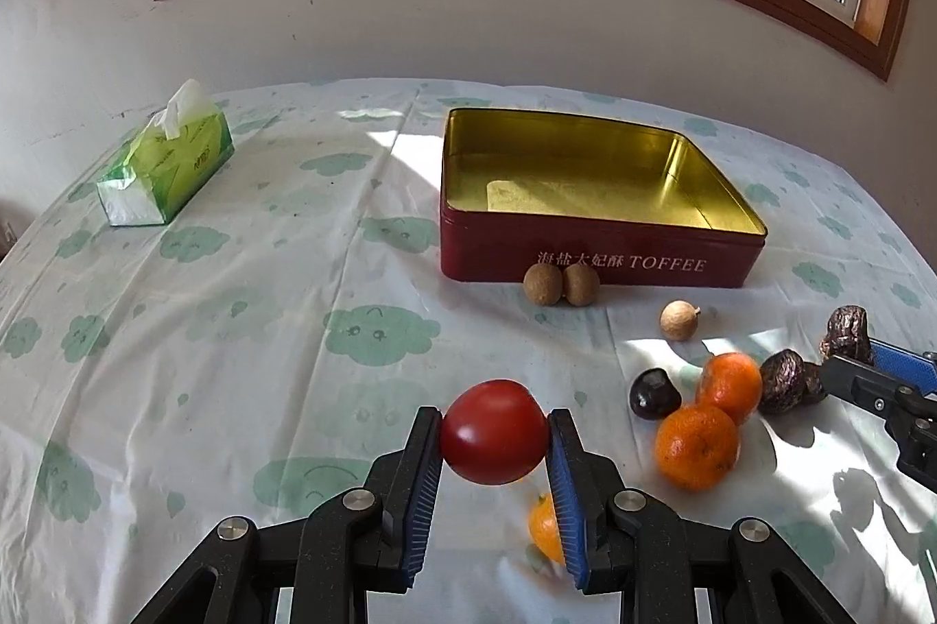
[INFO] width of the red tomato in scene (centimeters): 2.9
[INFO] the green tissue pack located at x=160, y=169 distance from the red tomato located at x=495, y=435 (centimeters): 37.0
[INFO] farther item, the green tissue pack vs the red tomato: green tissue pack
